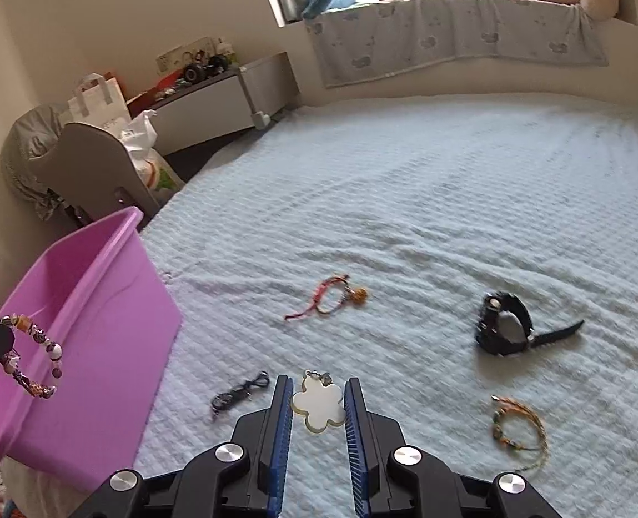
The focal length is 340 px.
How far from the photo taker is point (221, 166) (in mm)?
982

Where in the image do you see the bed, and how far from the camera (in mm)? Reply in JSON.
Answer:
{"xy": [426, 200], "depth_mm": 564}

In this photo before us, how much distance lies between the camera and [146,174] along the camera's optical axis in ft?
3.105

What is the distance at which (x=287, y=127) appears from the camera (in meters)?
1.143

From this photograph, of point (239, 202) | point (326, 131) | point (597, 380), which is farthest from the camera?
point (326, 131)

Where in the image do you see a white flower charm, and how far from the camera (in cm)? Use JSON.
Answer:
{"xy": [316, 403], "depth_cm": 11.3}

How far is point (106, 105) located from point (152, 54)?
550 mm

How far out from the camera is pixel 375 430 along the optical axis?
87 mm

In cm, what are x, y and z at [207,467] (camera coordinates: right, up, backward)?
(-2.7, -4.9, -6.7)

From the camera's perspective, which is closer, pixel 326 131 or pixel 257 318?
pixel 257 318

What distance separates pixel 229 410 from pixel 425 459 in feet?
1.061

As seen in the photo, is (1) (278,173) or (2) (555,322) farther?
(1) (278,173)

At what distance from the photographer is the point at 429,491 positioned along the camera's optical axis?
6.0 cm

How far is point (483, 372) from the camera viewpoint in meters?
0.303

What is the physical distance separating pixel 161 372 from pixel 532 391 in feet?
1.467

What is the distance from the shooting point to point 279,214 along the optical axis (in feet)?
2.137

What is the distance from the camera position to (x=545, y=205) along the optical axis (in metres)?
0.488

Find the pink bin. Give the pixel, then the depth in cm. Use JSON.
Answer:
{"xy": [104, 316], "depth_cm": 31.7}

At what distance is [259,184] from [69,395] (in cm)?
63.5

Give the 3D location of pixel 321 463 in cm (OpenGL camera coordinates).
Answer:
(0.3, -18.7, -27.4)

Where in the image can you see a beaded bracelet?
[38, 358]
